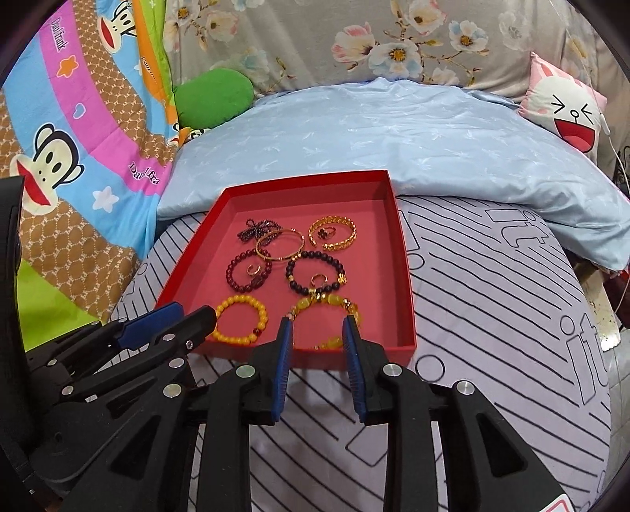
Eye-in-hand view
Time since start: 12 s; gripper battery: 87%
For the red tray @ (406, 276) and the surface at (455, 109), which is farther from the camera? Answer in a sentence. The surface at (455, 109), it's more distant.
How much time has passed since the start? 12 seconds
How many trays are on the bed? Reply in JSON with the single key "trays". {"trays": 1}
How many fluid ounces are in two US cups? Two US cups contain 16 US fluid ounces.
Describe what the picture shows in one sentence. A black gripper with blue-lined fingers reaches toward a red tray holding bracelets and other small jewelry on a bed with striped bedding, with a cartoon monkey blanket and pillows around it.
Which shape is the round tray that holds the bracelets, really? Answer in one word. Square
